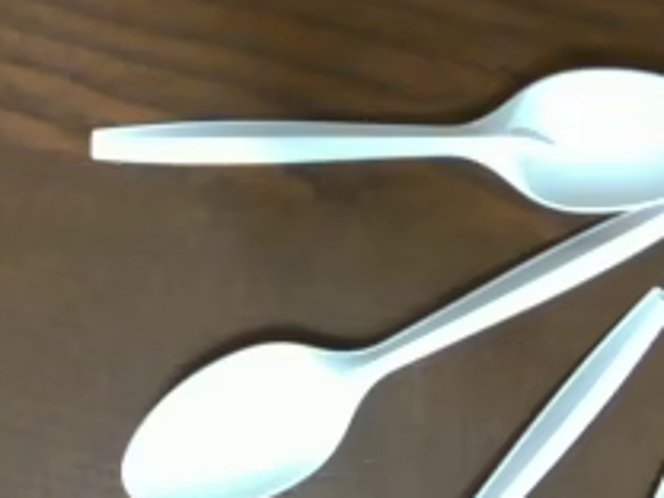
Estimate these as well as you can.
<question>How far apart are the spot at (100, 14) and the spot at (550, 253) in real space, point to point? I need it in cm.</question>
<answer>13.8cm</answer>
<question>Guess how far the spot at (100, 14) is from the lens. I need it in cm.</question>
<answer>28.7cm</answer>
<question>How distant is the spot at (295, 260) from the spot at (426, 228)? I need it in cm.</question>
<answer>3.6cm</answer>
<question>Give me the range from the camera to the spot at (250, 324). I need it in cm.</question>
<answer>27.7cm</answer>
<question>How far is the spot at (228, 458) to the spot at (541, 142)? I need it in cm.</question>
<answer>11.6cm</answer>
